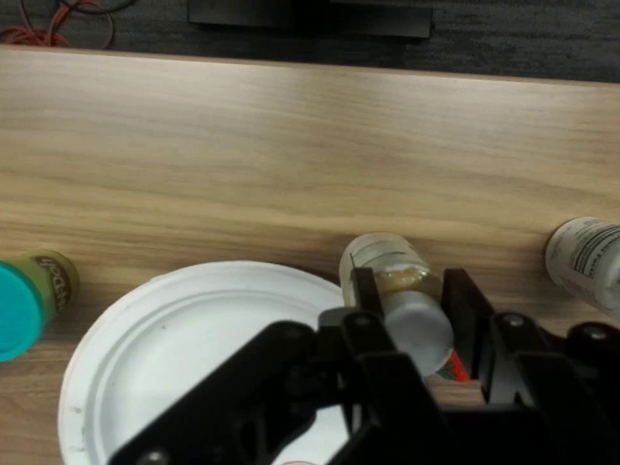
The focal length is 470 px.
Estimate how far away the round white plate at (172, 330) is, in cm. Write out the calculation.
True size ~ 16.2 cm
Opposite edges: (58, 416), (288, 267)
Size in pixels = sqrt((288 - 58)**2 + (416 - 267)**2) = 274 px
Depth = focal length * true size / size in pixels = 470 * 16.2 / 274 = 27.8 cm
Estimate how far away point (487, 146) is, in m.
0.270
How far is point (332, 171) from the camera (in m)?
0.271
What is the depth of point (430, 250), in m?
0.282
